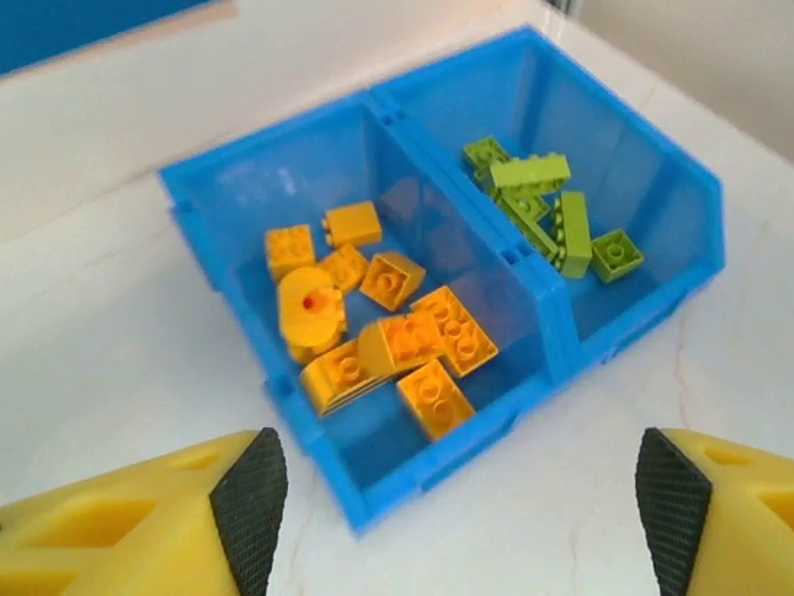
Would turning the camera to the left make the lime green brick @ x=534, y=175 drift toward the edge of the frame?
Answer:
Yes
Rejecting the object shown higher in the frame, which of the orange-yellow brick @ x=467, y=345 or the lime green brick @ x=534, y=175 would be chosen?
Answer:
The orange-yellow brick
If fog creeps into the image from the bottom edge, which of the orange-yellow brick @ x=467, y=345 or the lime green brick @ x=534, y=175 is swallowed first?
Answer:
The orange-yellow brick
